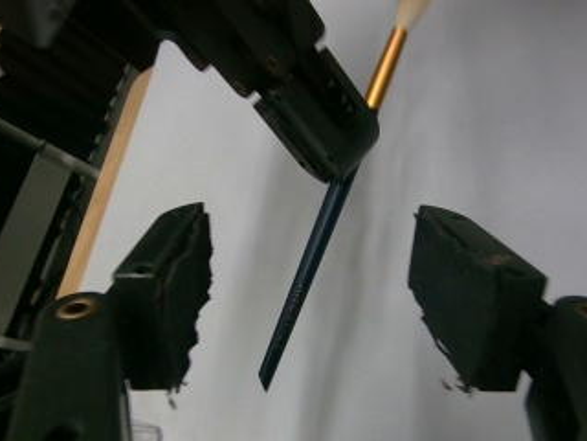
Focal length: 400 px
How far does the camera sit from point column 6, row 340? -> 138.1 centimeters.
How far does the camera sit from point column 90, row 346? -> 6.0 centimeters.
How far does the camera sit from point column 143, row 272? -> 7.3 centimeters.
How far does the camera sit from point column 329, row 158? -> 13.8 centimeters.
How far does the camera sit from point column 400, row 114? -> 25.6 centimeters.
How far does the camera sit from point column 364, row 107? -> 13.9 centimeters.
